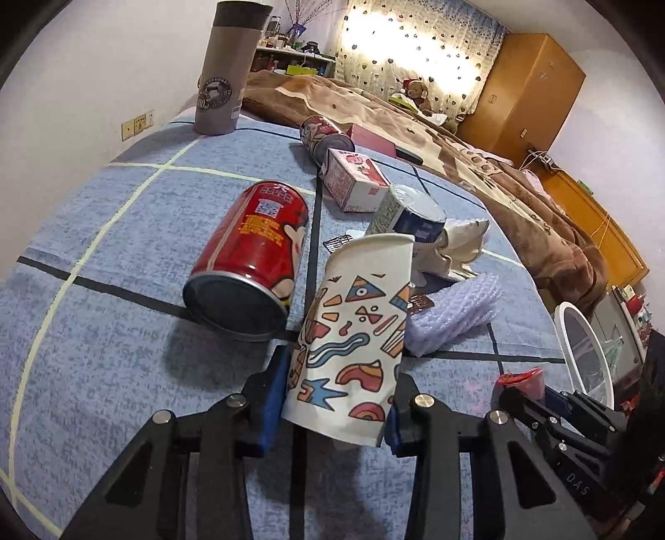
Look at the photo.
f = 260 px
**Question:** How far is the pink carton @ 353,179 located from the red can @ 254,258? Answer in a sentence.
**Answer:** It's about 0.15 m.

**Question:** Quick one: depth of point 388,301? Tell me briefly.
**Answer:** 0.09 m, roughly.

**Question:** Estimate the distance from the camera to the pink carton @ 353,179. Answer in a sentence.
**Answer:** I'd say 0.21 m.

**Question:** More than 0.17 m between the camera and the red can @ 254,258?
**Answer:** no

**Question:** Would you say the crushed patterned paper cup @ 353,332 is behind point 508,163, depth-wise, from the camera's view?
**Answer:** no

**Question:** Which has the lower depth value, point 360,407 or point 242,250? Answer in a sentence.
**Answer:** I'd say point 360,407.

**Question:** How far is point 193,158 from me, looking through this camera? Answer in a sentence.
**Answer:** It's 0.22 m away.

